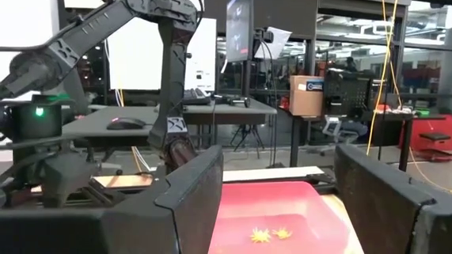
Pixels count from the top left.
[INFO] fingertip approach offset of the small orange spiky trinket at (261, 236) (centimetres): 24.2
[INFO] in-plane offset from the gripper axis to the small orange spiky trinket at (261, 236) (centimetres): left by 0.6 / down by 30.2
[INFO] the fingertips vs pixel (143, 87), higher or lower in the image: lower
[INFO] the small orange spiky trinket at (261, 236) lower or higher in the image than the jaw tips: lower
